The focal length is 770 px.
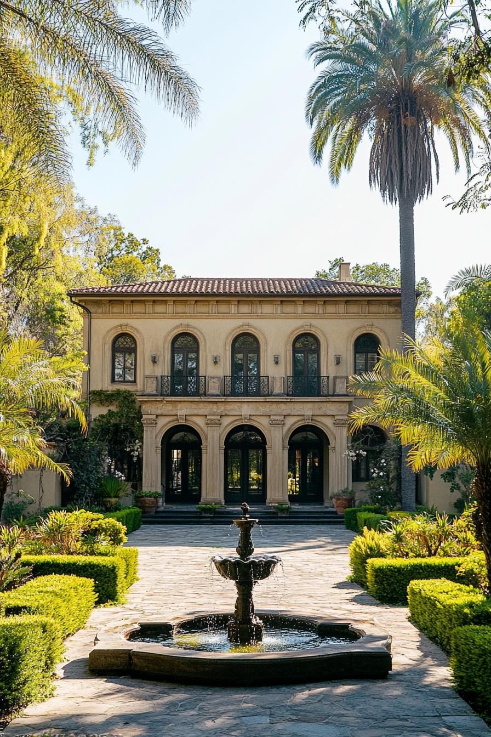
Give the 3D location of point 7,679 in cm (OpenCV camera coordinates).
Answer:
(-209, 272, 672)

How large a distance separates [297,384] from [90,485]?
30.5 ft

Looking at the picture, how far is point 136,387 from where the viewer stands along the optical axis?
1184 inches

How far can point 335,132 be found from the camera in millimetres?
26938

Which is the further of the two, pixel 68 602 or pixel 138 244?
pixel 138 244

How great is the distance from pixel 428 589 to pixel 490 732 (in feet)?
12.5

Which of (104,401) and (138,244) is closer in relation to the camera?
(104,401)

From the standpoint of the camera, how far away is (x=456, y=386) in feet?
34.9

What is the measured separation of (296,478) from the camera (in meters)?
30.9

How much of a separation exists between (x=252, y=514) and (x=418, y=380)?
1682 centimetres

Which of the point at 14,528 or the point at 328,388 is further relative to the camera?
the point at 328,388

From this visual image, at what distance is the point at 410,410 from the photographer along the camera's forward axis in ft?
37.1

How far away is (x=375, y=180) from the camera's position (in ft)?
87.6

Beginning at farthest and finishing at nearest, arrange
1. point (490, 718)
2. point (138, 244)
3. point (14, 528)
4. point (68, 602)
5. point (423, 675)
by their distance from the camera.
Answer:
point (138, 244) → point (14, 528) → point (68, 602) → point (423, 675) → point (490, 718)

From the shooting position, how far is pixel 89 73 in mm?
11539

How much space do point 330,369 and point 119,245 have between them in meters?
21.3

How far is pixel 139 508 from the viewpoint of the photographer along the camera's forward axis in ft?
88.4

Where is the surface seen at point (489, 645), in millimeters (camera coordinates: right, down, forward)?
(2205, 2507, 6934)

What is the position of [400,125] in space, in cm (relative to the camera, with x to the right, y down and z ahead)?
(526, -823, 2594)

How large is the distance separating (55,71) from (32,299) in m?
22.8

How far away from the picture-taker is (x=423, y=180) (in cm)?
2625

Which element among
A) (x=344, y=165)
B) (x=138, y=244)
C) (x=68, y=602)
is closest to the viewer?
(x=68, y=602)

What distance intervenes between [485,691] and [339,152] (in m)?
22.8
